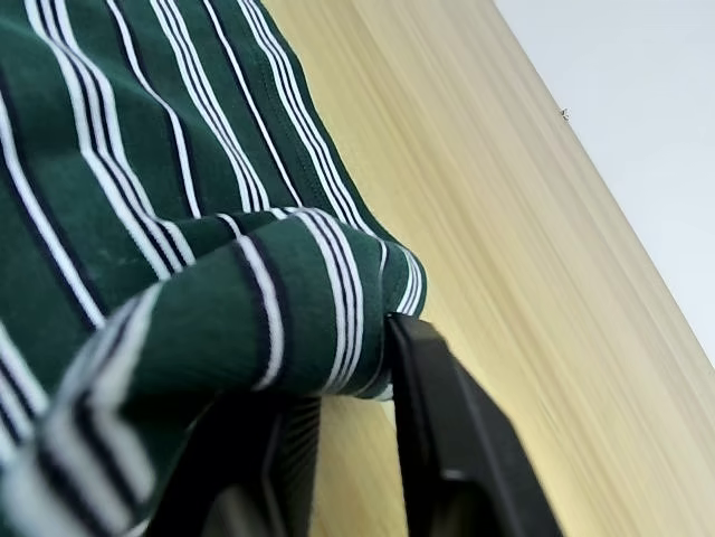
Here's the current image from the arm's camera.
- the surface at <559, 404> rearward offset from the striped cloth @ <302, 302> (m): 0.125
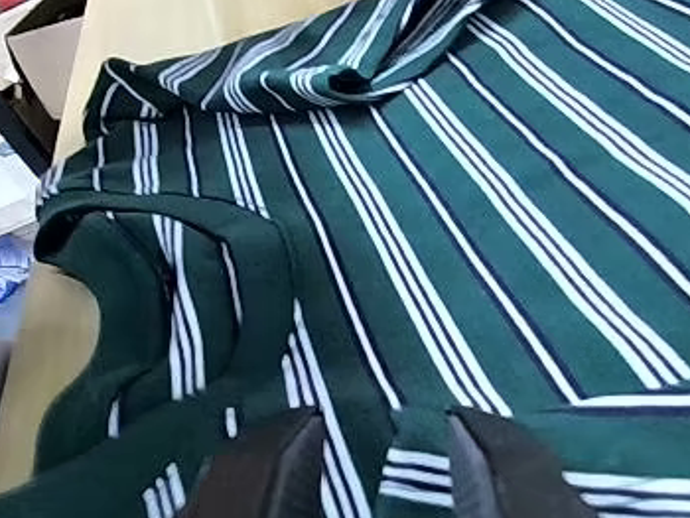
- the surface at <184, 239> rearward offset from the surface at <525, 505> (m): 0.134
